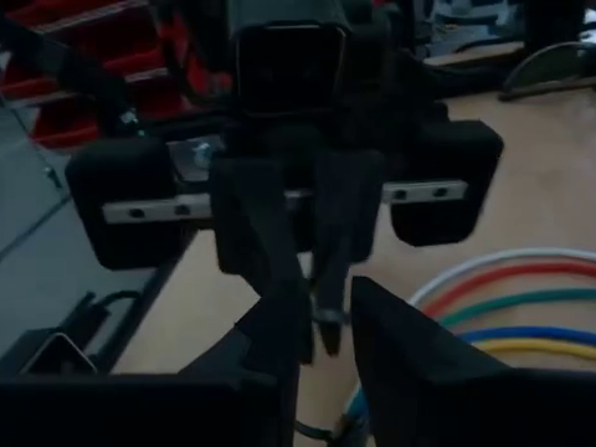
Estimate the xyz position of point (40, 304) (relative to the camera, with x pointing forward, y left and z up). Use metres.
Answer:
(1.669, 1.094, -0.345)

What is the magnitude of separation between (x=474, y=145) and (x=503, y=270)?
0.12 m

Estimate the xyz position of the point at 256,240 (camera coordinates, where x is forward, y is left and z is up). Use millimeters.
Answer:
(155, 16, -6)

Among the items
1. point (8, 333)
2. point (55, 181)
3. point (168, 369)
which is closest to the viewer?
point (168, 369)

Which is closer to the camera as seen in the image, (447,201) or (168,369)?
(447,201)

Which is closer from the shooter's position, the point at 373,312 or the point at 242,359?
the point at 242,359

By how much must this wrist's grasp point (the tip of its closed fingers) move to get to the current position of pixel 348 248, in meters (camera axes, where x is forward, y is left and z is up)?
(0.044, -0.012, 0.009)

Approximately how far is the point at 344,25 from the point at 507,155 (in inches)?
10.67

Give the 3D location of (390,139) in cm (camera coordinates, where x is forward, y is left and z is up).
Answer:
(19.3, -4.3, 4.0)

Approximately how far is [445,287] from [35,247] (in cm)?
238.0

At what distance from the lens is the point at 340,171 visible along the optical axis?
170 mm

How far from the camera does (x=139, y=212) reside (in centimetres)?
17.7

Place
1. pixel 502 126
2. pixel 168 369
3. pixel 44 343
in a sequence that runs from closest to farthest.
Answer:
pixel 44 343 → pixel 168 369 → pixel 502 126

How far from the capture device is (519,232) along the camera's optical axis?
287 mm

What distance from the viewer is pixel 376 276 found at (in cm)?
28.7

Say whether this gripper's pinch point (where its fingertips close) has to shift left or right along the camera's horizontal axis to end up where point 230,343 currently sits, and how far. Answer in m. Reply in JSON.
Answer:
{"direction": "left", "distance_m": 0.018}

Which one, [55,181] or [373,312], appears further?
[55,181]

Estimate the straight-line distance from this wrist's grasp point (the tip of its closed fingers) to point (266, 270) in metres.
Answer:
0.05

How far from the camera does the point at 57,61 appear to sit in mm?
587

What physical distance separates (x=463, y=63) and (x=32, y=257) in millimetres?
2203

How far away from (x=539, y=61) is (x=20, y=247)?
2481 mm

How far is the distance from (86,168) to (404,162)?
0.457 feet

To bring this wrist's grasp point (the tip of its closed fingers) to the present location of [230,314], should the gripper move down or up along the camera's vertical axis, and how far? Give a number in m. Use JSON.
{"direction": "down", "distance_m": 0.046}

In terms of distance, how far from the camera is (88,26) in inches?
82.18

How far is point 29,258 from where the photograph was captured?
6.618 feet

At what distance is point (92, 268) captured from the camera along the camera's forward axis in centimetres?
181.7

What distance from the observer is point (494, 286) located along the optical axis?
25.4 cm
